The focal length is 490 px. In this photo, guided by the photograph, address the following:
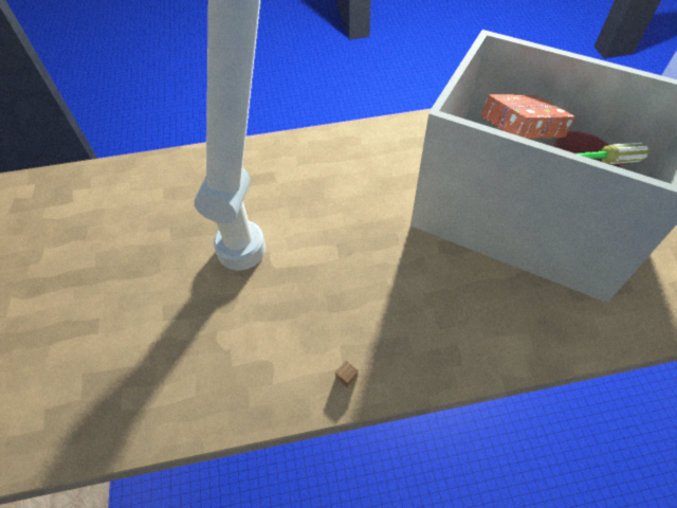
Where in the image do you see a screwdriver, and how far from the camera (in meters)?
(620, 153), 0.599 meters

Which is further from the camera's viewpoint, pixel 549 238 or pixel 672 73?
pixel 672 73

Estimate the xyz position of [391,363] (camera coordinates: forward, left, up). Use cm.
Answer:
(63.9, -7.0, -14.4)

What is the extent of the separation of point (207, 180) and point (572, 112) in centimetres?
52.3

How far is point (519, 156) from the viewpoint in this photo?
0.570 metres

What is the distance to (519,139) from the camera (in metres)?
0.559

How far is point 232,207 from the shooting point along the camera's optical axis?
23.94 inches

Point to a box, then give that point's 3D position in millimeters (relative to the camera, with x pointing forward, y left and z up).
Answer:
(527, 116), at (582, -226, 164)

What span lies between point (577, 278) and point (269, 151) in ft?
1.773

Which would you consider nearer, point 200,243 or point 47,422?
point 47,422

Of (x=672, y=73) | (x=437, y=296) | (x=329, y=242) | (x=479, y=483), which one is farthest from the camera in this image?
(x=672, y=73)

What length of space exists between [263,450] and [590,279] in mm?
1128

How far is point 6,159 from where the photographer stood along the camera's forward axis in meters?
1.946

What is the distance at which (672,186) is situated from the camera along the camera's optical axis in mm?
513

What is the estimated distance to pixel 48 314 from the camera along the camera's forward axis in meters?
0.691

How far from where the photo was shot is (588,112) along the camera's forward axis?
0.692 meters

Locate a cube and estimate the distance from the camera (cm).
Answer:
(346, 374), 61.1 cm

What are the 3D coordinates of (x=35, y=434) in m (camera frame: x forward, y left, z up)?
(0.597, 0.372, -0.221)

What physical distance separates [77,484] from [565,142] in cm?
75.0

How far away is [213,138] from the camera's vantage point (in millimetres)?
529
